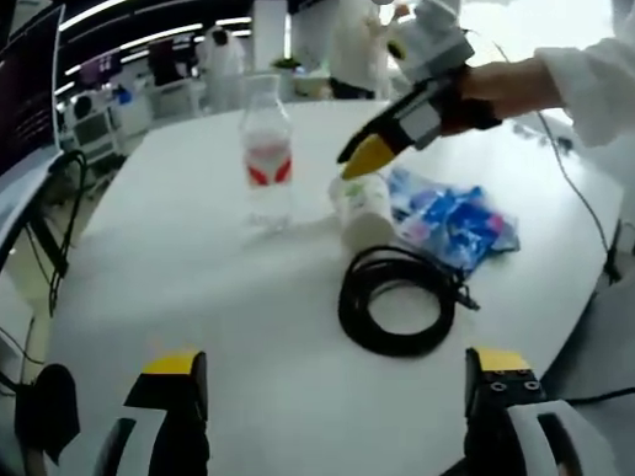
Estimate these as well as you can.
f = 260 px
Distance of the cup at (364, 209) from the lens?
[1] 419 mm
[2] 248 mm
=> [2]
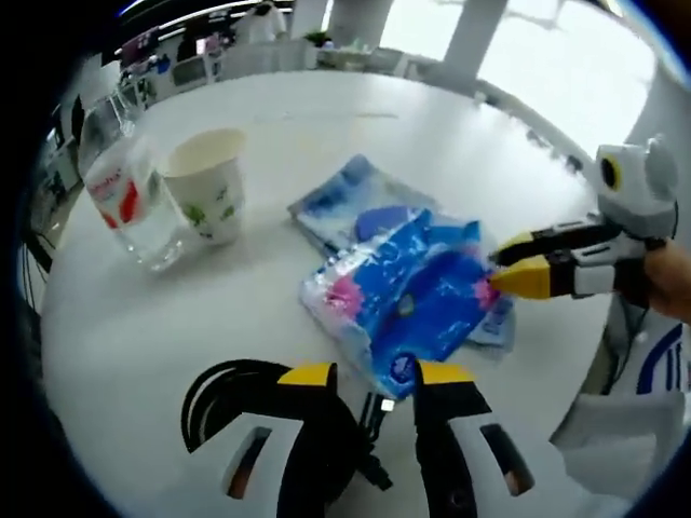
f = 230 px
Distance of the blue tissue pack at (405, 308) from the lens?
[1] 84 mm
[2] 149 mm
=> [2]
